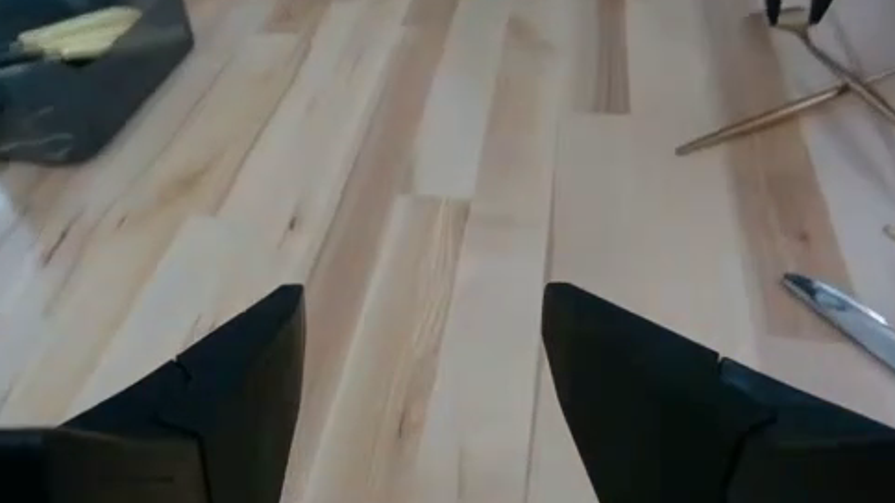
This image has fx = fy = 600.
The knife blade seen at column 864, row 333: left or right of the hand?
right
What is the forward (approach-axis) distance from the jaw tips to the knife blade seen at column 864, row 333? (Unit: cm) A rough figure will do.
12
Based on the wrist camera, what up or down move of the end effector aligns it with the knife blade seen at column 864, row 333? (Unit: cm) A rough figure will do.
8 down
